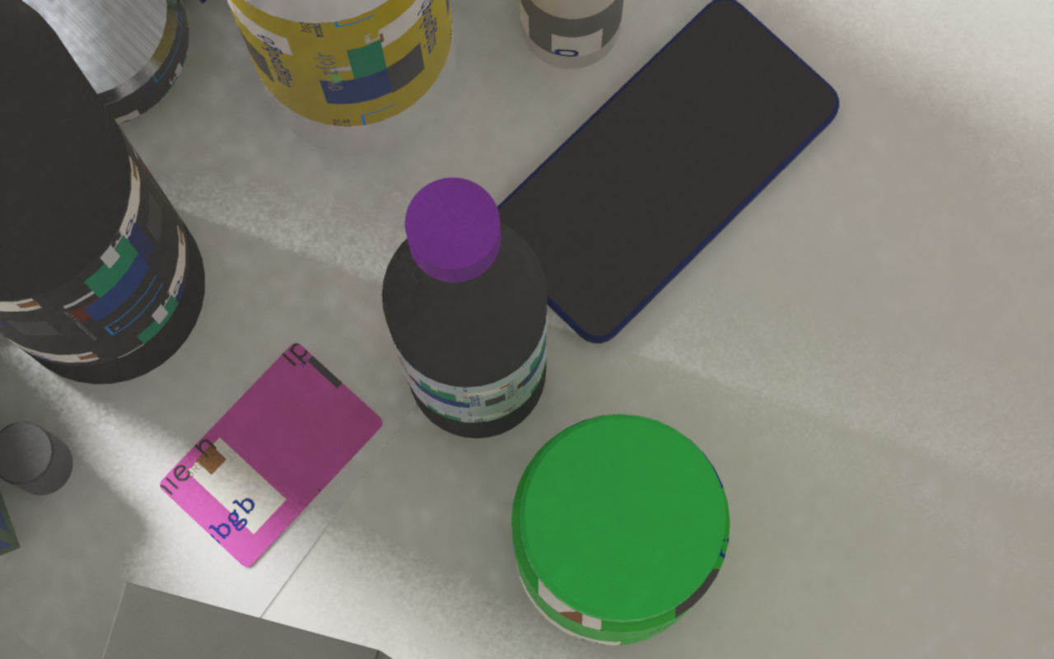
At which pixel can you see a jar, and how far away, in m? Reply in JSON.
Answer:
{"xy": [618, 528], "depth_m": 0.685}

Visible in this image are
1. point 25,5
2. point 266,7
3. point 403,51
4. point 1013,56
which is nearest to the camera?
point 25,5

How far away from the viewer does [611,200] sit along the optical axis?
32.28 inches

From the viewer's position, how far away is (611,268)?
2.667ft

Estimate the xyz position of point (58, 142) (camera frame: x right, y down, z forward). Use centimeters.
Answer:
(-14.8, -5.9, 58.8)

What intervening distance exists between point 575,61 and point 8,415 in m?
0.293

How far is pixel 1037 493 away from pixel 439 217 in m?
0.341

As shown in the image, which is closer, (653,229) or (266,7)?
(266,7)

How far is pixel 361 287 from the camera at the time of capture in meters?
0.821

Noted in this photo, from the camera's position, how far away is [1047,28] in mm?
845

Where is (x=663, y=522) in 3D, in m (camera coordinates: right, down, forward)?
(0.050, 0.071, 0.685)

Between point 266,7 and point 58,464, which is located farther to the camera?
point 58,464

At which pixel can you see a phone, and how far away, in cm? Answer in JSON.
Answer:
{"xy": [666, 166], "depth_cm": 82.3}

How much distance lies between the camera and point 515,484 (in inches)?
31.54

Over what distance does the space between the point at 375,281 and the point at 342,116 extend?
7.9cm

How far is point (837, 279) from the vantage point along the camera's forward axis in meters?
0.820

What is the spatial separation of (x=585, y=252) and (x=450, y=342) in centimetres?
17.5

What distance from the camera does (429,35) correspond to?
0.750m

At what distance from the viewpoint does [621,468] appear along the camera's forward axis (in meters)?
0.689
